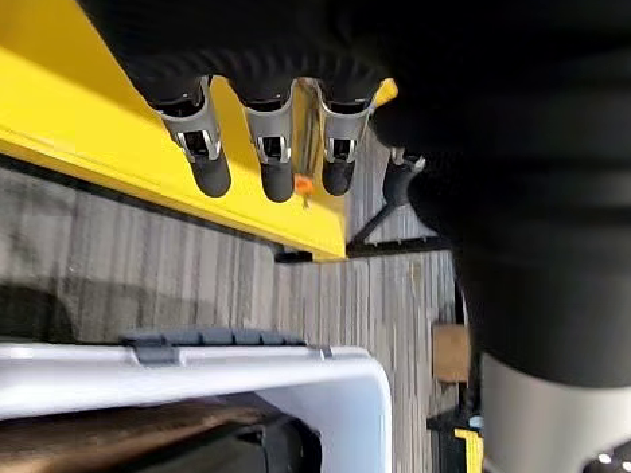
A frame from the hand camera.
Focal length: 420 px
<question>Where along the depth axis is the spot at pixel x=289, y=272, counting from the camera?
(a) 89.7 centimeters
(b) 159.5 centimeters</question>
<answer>a</answer>
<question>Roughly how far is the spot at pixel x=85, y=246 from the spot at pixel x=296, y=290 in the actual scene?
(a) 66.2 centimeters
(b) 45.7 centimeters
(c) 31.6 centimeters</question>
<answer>b</answer>
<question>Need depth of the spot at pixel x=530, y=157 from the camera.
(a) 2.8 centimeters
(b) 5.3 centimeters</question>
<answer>b</answer>
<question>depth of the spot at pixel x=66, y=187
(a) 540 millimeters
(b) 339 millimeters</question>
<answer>a</answer>
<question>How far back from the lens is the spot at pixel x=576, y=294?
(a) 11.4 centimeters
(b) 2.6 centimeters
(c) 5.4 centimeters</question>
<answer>c</answer>
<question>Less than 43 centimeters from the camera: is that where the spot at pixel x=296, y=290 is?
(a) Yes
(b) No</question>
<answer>b</answer>
